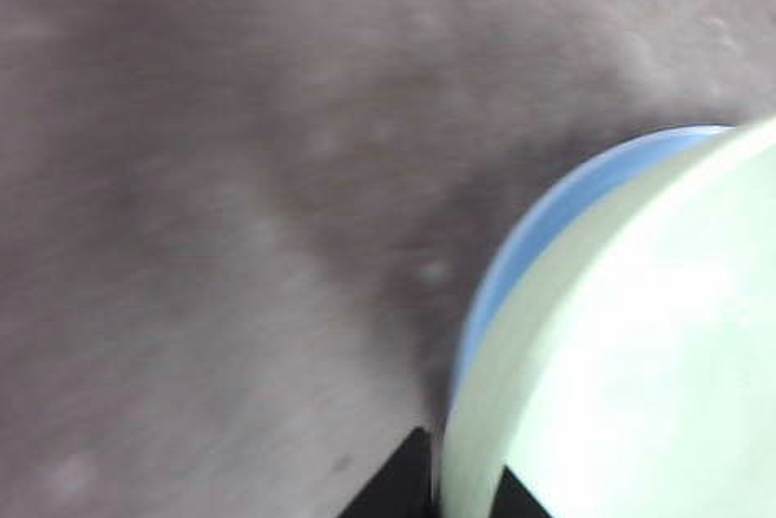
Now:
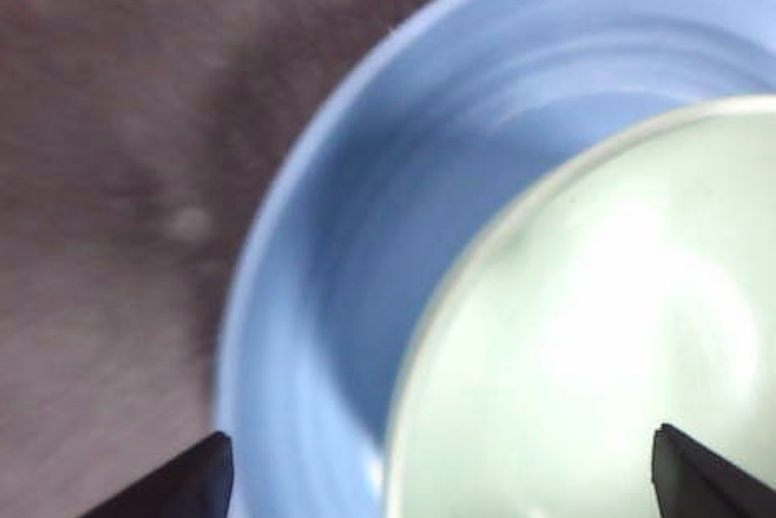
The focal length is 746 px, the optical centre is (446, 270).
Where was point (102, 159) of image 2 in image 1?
[389, 224]
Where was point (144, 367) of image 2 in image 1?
[390, 359]
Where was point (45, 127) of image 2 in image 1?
[361, 202]
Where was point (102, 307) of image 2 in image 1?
[373, 316]
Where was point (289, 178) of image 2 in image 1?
[514, 241]
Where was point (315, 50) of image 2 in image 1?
[518, 177]
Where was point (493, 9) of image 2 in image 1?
[635, 162]
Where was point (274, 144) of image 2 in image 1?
[488, 229]
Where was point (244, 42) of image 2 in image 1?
[479, 168]
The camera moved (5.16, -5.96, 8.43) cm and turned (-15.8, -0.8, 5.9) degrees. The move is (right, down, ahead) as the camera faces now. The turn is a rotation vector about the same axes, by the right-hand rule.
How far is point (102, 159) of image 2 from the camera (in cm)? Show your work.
In image 1: (389, 224)
Lens distortion: small
Corrected for the turn = (389, 224) rotated by (15.8, 0.8, -5.9) degrees = (381, 15)
Disparity in x = 381 − 102 = 279 px
Pixels from centre = 381 − 446 = -65 px
Depth = (focal length × move right − pixels from centre × move ahead) / disparity = (746 × 5.16 − (-65) × 8.43) / 279 = (3849.36 − (-547.95)) / 279 = 4397.31 / 279 = 15.8 cm
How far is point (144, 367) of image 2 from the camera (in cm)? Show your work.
In image 1: (390, 359)
Lens distortion: small
Corrected for the turn = (390, 359) rotated by (15.8, 0.8, -5.9) degrees = (399, 157)
Disparity in x = 399 − 144 = 255 px
Pixels from centre = 399 − 446 = -47 px
Depth = (focal length × move right − pixels from centre × move ahead) / disparity = (746 × 5.16 − (-47) × 8.43) / 255 = (3849.36 − (-396.21)) / 255 = 4245.57 / 255 = 16.6 cm
